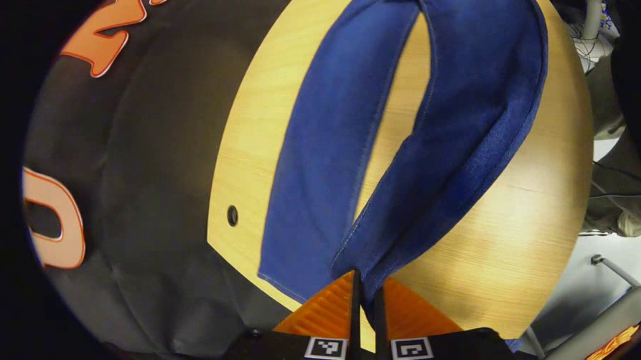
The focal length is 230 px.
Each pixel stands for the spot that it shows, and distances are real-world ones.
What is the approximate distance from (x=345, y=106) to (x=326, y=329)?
0.368 meters

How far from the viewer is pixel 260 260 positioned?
0.499 metres

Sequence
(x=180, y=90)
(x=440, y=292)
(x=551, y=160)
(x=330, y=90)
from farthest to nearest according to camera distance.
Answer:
1. (x=180, y=90)
2. (x=330, y=90)
3. (x=440, y=292)
4. (x=551, y=160)

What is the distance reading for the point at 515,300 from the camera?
0.175m

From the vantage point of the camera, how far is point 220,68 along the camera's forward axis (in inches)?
24.04

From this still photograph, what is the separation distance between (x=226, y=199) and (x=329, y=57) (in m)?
0.496

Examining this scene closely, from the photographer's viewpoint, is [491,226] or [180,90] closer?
[491,226]

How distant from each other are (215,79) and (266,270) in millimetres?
639

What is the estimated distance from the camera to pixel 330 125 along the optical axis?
39.2 centimetres

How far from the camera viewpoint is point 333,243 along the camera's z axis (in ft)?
1.185

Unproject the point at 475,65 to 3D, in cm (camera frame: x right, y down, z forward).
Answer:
(20.2, -18.2, 22.3)

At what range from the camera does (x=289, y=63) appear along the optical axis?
51.7 cm

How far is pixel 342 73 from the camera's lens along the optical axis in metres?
0.385

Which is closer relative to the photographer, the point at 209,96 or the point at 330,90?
the point at 330,90

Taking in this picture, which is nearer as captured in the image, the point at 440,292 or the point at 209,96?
the point at 440,292

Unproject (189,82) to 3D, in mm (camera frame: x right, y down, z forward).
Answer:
(-411, -321, 553)

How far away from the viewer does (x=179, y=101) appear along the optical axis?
1.801 ft

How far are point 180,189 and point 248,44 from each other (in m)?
0.588

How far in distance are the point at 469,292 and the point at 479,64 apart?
1.174ft

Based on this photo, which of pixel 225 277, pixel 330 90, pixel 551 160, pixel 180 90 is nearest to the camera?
pixel 551 160

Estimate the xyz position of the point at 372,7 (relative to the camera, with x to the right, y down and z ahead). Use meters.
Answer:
(0.085, -0.415, 0.345)

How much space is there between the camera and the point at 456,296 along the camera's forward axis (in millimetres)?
231

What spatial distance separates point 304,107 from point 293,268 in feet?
1.179
